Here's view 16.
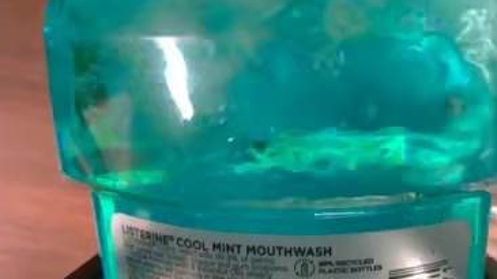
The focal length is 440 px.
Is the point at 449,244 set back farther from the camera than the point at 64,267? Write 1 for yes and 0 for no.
0
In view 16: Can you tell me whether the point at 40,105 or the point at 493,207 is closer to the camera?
point at 40,105
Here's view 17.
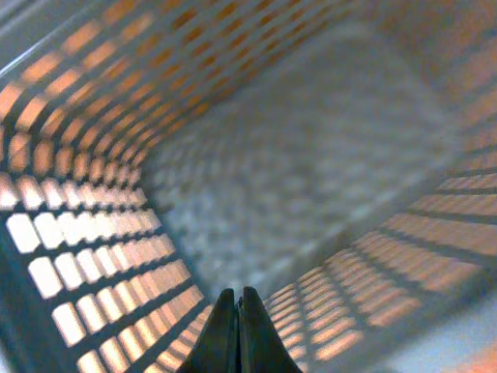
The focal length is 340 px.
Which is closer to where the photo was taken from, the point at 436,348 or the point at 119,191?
point at 436,348
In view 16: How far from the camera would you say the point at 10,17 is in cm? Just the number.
28.5
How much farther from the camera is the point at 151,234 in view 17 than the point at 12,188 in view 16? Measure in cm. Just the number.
6.5
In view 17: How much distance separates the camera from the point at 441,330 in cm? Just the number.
16.7
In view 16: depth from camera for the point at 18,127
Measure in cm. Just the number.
30.6
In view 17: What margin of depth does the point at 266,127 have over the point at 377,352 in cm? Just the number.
25.3
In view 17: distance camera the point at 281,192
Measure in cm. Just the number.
41.5
